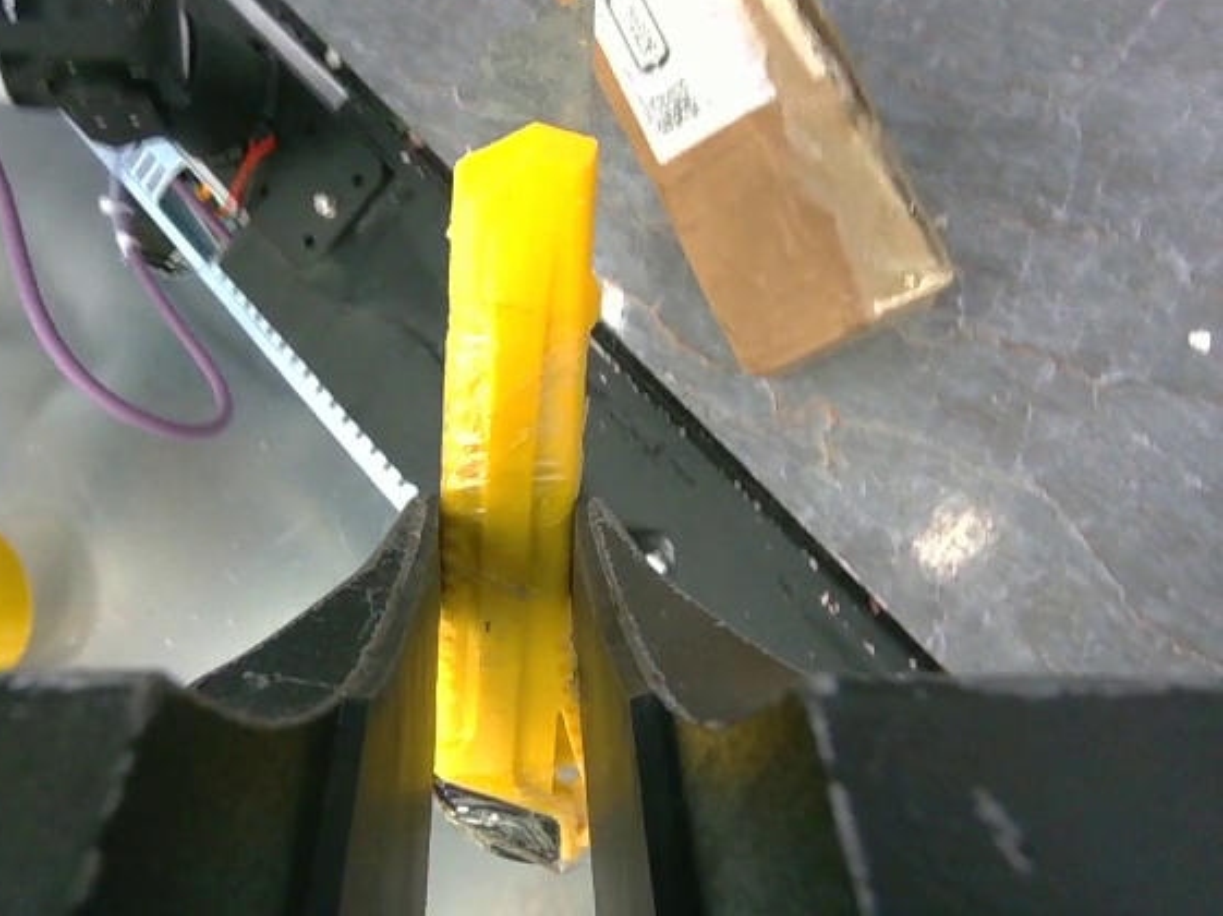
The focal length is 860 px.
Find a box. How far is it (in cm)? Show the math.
Pixel: (809, 238)
Edges: (626, 130), (829, 29)
Span in pixels = √((829 - 626)² + (130 - 29)²) = 227 px
Physical span ≈ 7.5 cm
Distance from the camera = focal length · physical span / span in pixels = 860 · 7.5 / 227 = 28.4 cm
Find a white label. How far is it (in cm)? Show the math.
Pixel: (679, 38)
Edges: (614, 69), (742, 4)
Span in pixels = √((742 - 614)² + (69 - 4)²) = 144 px
Physical span ≈ 4.8 cm
Distance from the camera = focal length · physical span / span in pixels = 860 · 4.8 / 144 = 28.7 cm
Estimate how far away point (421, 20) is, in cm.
42.0
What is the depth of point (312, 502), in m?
0.440
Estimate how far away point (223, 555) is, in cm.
46.1
